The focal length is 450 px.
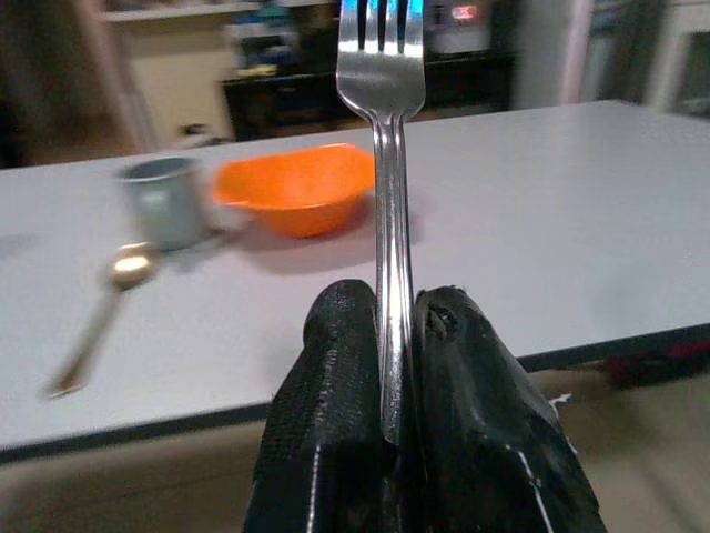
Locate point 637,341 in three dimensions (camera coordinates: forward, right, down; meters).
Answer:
(0.315, 0.196, 0.053)

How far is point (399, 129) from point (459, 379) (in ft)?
0.268

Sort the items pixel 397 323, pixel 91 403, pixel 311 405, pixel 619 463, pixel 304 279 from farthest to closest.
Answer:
1. pixel 619 463
2. pixel 304 279
3. pixel 91 403
4. pixel 397 323
5. pixel 311 405

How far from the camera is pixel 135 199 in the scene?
0.422 m

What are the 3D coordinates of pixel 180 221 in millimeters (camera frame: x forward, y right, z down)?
(452, -179, -44)

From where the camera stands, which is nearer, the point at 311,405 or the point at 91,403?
the point at 311,405

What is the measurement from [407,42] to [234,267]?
0.332 m

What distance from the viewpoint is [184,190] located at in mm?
449

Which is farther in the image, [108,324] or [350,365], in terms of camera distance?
[108,324]

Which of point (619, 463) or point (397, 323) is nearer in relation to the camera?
point (397, 323)

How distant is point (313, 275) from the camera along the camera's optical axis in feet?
1.342

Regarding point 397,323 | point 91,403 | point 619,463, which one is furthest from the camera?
point 619,463

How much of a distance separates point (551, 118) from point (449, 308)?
914 mm

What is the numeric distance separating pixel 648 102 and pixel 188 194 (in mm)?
1179

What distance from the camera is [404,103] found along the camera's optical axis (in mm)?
128

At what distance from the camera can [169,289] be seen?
0.406 meters

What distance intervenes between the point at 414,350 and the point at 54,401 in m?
0.309

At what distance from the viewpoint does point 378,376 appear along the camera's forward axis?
6.7 centimetres

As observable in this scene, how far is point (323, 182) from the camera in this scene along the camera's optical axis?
1.757 feet

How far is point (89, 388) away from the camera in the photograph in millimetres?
307

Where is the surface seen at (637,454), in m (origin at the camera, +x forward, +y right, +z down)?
(0.869, 0.540, 0.366)

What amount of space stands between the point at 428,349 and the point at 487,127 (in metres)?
0.850

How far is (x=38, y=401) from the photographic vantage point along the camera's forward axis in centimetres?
29.9
